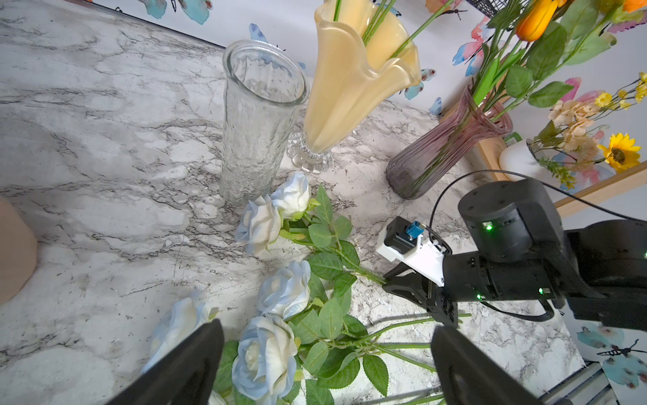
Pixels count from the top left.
**is the purple vase @ (416, 167) on the gripper's right side**
Yes

**gripper has to go right for the tulip @ (531, 27)?**
Yes

**How far in front of the tool tip does the tulip @ (531, 27) sit along the approach axis, ignoring sideways offset? [cm] A rough figure will do.**
32 centimeters

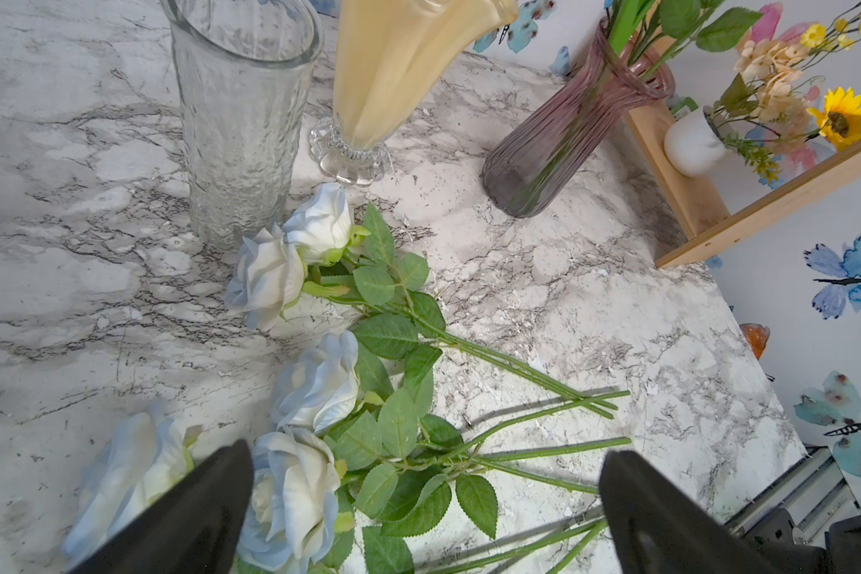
**is the purple vase @ (534, 162) on the gripper's right side**
Yes

**gripper has to go right for the thin green stem @ (586, 539)?**
Yes

**How far in front of the tool tip does the broad green leaf @ (477, 497) sit along the approach axis, ignoring sideways offset? [cm] A rough figure will do.**
12 centimeters

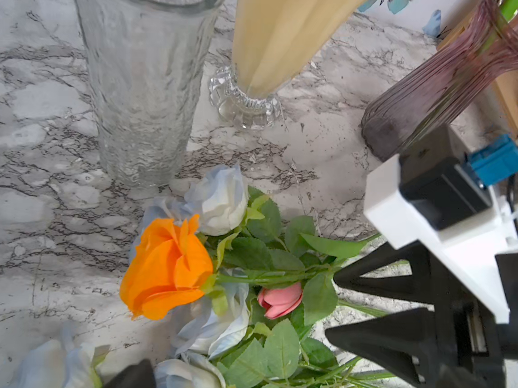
**is the orange bloom @ (167, 275) on the gripper's right side**
No

**gripper has to go right for the pink tulip bud @ (279, 300)?**
No

**How far in front of the tool tip does the pink tulip bud @ (279, 300) sit along the approach axis, ignoring sideways offset? [cm] A rough figure will do.**
12 centimeters

